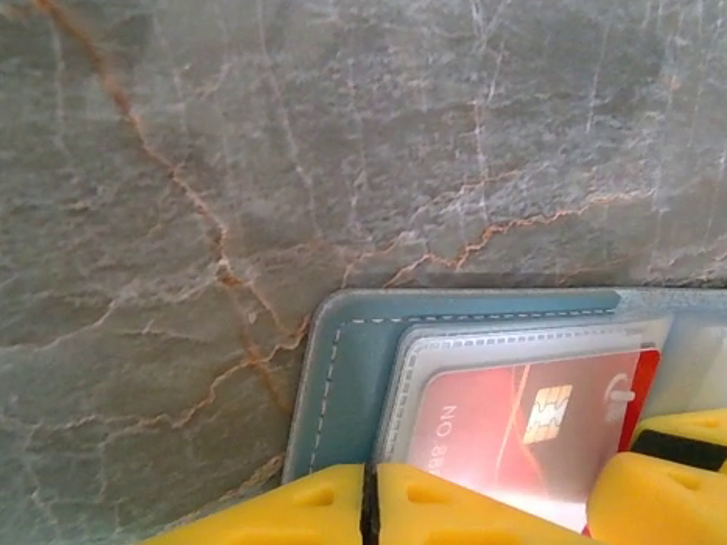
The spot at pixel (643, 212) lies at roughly 4 inches from the camera.
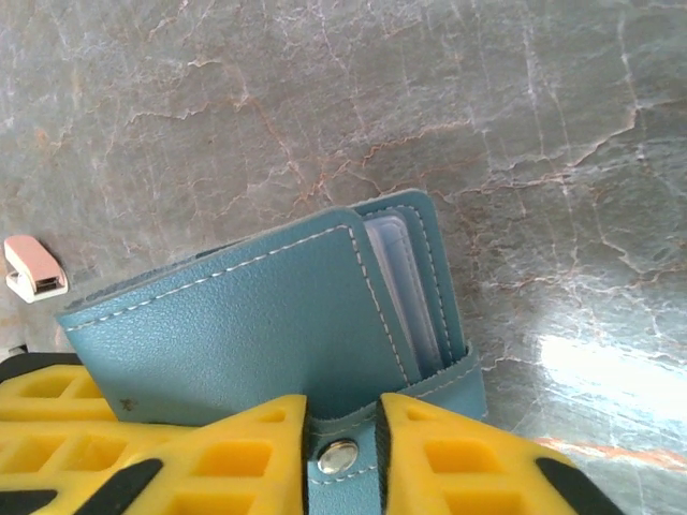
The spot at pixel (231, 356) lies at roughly 3 inches from the camera.
